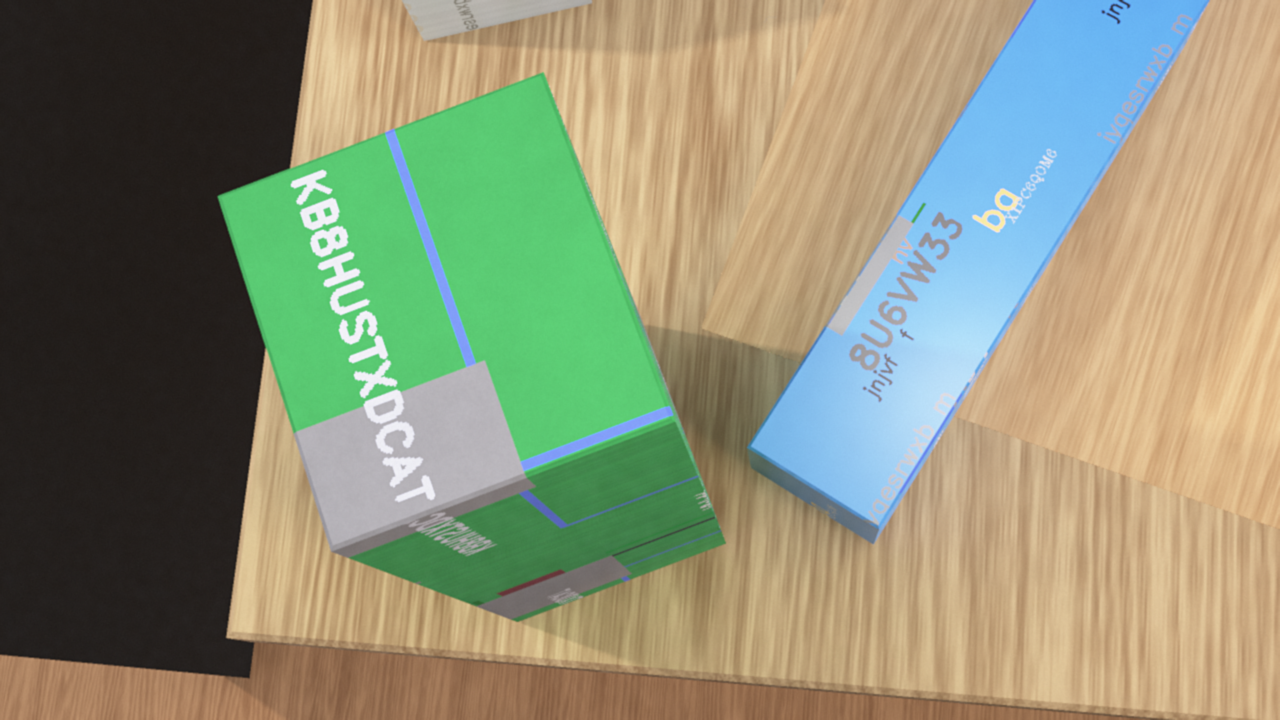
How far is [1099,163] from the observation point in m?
0.470

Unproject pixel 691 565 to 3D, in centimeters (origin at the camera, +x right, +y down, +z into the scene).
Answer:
(1.5, 6.0, 49.6)

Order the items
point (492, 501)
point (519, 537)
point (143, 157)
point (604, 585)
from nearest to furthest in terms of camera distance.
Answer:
1. point (492, 501)
2. point (519, 537)
3. point (604, 585)
4. point (143, 157)

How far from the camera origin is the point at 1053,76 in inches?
18.76

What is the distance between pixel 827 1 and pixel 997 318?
4.99 inches

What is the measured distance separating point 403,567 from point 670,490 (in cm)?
6.2

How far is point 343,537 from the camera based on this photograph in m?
0.300

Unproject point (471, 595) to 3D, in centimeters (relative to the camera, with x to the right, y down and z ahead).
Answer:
(-4.1, 5.7, 41.3)

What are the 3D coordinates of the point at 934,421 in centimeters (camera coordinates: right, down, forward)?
(8.0, 1.7, 45.9)

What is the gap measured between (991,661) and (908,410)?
3.16 inches

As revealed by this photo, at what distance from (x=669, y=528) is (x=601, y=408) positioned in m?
0.129

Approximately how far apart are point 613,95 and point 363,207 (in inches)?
8.94

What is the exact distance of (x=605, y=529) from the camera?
0.389 metres

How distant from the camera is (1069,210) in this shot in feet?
1.535

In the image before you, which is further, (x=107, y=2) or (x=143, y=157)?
(x=143, y=157)

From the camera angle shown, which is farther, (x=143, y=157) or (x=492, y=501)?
(x=143, y=157)

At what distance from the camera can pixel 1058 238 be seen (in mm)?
467

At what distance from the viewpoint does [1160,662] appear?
47.8 centimetres

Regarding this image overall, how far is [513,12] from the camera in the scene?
0.531 m

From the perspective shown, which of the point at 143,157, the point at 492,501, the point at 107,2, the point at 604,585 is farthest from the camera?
the point at 143,157

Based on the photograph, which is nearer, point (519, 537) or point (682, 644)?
point (519, 537)

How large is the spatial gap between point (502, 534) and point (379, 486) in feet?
0.165

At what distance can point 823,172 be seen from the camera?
0.518 meters
